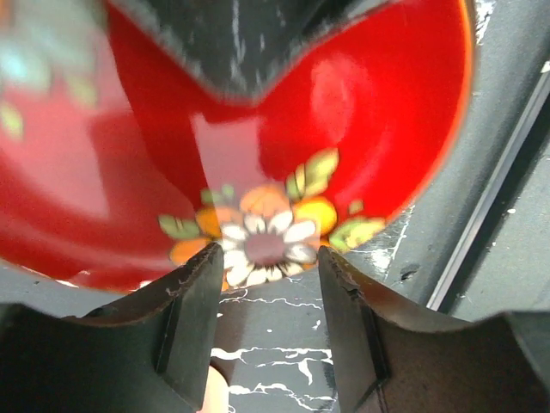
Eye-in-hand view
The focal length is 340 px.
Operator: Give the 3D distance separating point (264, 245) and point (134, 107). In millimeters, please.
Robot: 80 mm
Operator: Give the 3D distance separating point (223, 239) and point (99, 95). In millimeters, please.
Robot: 77 mm
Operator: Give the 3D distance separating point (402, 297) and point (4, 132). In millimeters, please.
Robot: 152 mm
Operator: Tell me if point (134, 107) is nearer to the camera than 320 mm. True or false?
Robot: true
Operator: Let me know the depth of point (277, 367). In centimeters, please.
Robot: 20.1 cm
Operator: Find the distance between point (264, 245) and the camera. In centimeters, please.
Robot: 15.7 cm
